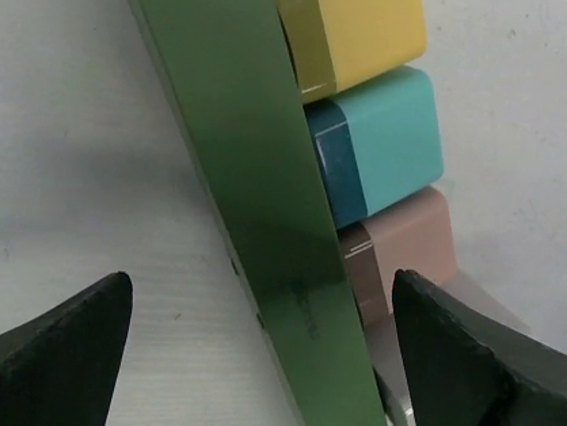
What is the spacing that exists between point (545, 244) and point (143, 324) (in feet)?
0.606

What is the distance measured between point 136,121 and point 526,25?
144 mm

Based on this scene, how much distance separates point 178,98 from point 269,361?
0.455 ft

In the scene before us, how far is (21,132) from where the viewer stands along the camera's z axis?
5.98 inches

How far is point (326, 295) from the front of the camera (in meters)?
0.156

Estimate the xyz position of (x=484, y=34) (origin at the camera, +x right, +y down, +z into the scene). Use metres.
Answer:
(0.073, -0.064, 0.187)

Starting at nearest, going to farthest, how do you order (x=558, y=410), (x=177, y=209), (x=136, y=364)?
(x=558, y=410)
(x=177, y=209)
(x=136, y=364)

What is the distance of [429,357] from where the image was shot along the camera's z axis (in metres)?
0.114

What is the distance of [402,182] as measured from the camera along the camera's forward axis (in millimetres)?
171

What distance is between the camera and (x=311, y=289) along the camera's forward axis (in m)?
0.153

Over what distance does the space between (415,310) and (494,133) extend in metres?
0.113

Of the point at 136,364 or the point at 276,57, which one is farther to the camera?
the point at 136,364

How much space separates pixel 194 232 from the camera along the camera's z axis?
18.5 centimetres

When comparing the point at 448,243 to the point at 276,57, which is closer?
the point at 276,57

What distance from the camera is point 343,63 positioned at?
5.68 inches

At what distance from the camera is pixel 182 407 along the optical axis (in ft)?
0.718

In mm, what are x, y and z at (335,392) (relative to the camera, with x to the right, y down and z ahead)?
(17, 59, 176)

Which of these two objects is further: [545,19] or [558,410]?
[545,19]

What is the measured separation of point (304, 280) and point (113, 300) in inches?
2.03

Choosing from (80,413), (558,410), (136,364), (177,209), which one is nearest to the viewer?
(558,410)

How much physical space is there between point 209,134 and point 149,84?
0.047m

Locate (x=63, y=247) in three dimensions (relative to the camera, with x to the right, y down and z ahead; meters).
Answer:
(-0.071, 0.011, 0.172)

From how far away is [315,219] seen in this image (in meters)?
0.143
